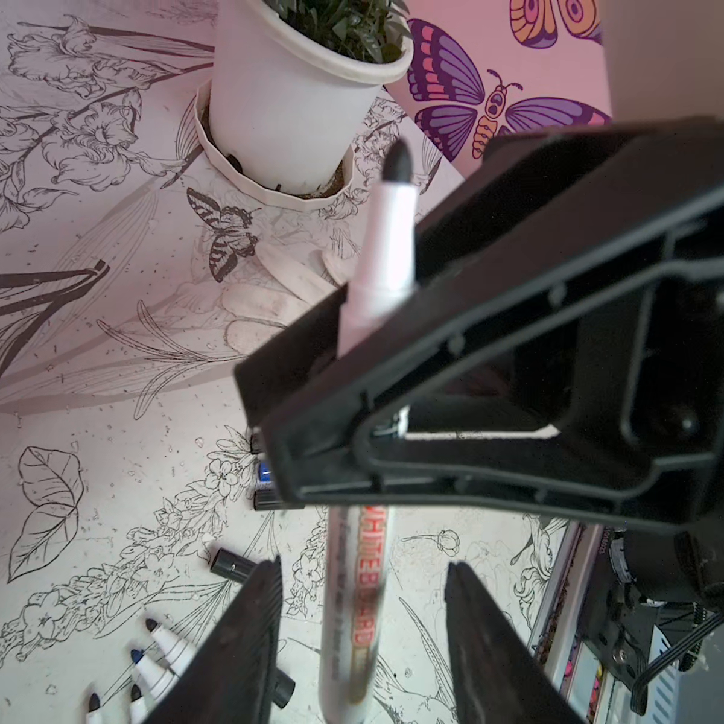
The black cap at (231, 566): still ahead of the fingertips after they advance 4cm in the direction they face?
yes
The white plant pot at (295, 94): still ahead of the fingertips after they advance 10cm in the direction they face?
yes
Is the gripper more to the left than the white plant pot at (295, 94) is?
no
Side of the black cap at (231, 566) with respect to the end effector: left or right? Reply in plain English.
Compared with the jaws, the black cap at (231, 566) is off to the left.
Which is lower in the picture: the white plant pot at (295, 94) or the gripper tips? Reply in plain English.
The gripper tips are lower in the picture.
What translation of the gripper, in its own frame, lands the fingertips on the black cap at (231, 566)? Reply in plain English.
In the gripper's own frame, the offset from the fingertips to the black cap at (231, 566) is 8.2cm to the left, 13.2cm down and 10.5cm forward.
